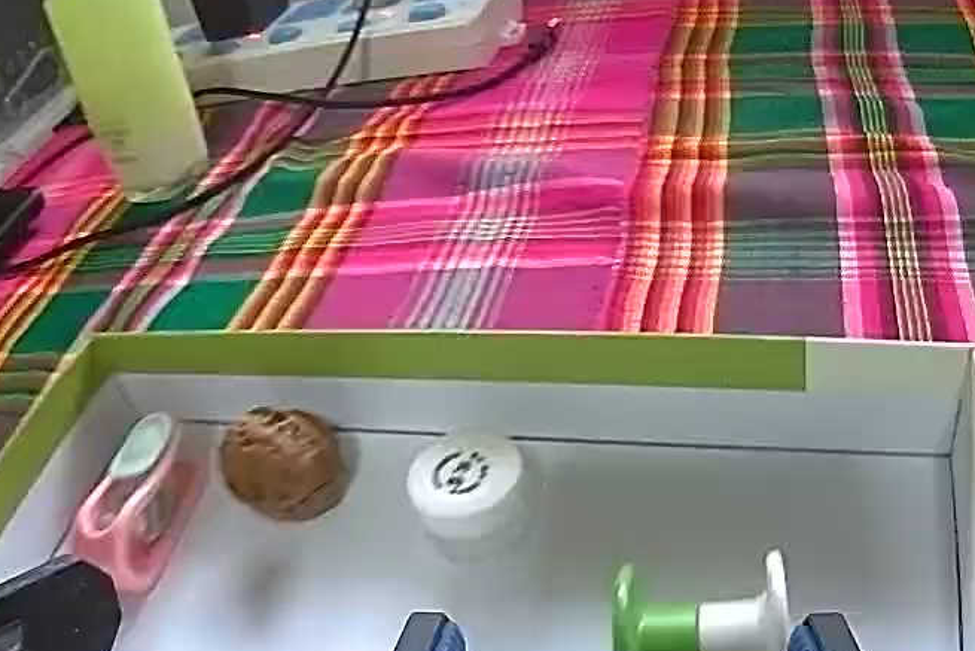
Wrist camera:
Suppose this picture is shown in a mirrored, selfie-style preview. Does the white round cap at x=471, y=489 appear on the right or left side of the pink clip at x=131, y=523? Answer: left
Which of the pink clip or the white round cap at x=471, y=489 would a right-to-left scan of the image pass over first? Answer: the white round cap
